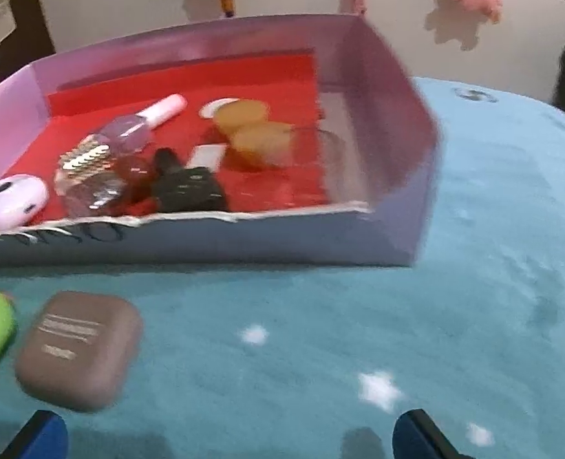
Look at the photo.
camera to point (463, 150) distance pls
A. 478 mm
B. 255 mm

B

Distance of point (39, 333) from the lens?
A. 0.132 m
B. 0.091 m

A

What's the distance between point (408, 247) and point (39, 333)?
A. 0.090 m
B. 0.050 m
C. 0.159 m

C

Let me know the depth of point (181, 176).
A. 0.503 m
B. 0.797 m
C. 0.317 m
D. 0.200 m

D

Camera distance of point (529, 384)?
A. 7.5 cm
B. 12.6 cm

B

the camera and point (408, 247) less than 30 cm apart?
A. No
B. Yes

B

